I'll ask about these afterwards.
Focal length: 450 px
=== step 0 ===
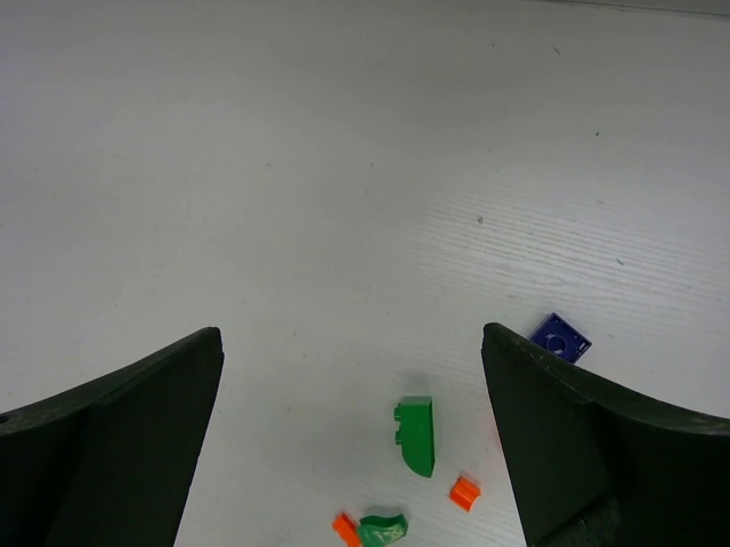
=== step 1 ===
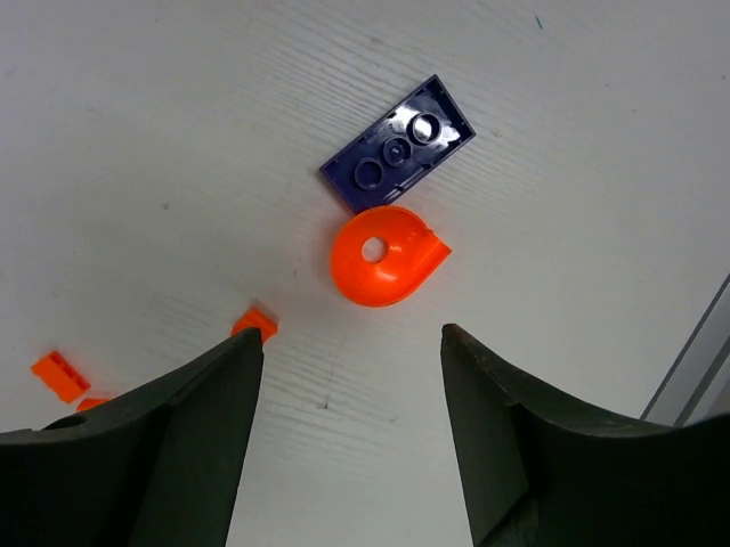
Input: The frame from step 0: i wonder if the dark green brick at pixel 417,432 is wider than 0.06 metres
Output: no
